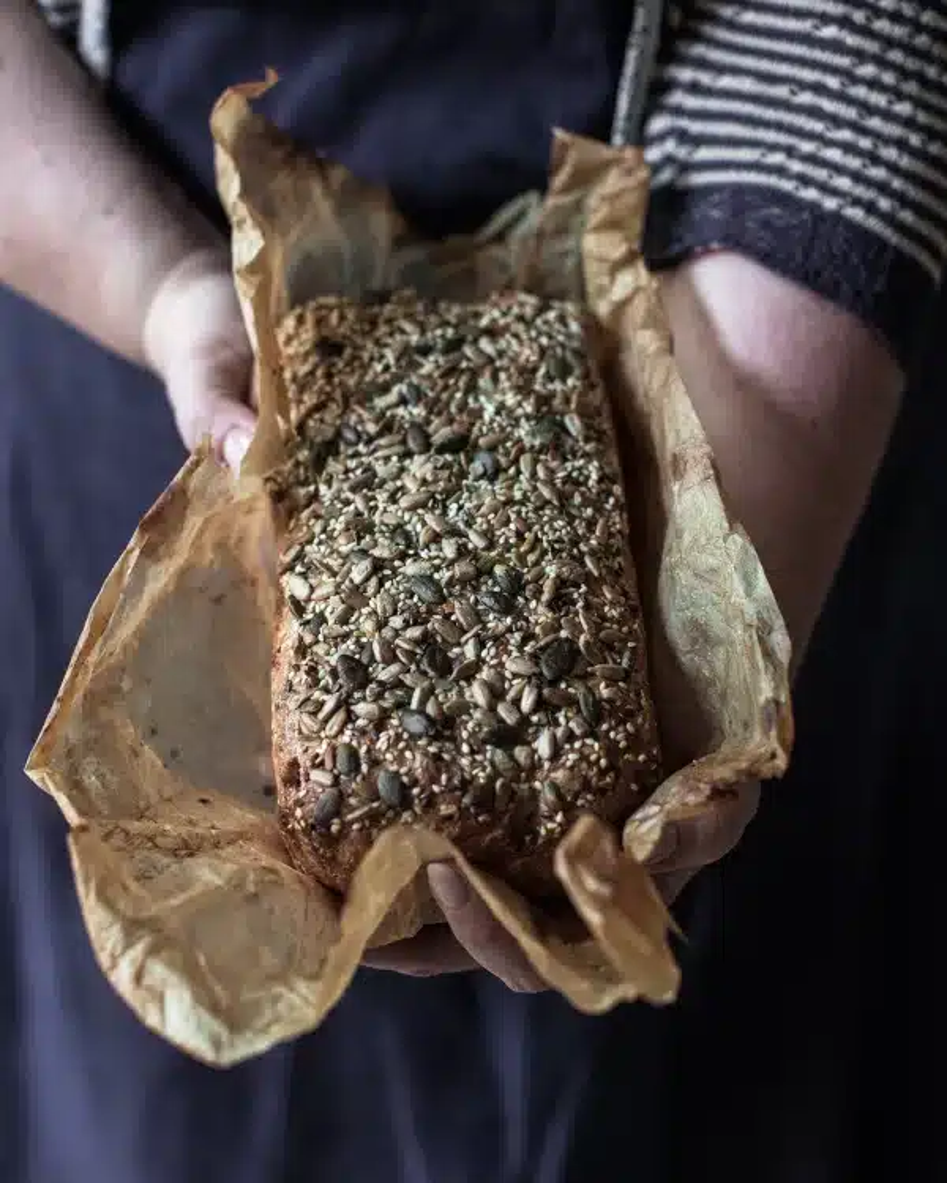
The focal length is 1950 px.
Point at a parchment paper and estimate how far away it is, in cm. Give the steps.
Location: (217, 598)
Opposite edges: (201, 1056), (587, 141)
Size in the image = sqrt((587 - 201)^2 + (1056 - 141)^2) = 993 px
Real size: about 33.1 cm
Distance from the camera = focal length * real size / size in the image = 1950 * 33.1 / 993 = 65.0 cm
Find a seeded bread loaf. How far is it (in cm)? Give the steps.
Location: (453, 587)
Opposite edges: (439, 303), (477, 862)
Size in the image = sqrt((477 - 439)^2 + (862 - 303)^2) = 560 px
Real size: about 18.2 cm
Distance from the camera = focal length * real size / size in the image = 1950 * 18.2 / 560 = 63.4 cm
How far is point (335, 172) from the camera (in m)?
0.752
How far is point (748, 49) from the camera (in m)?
0.742
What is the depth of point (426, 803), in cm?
60.3
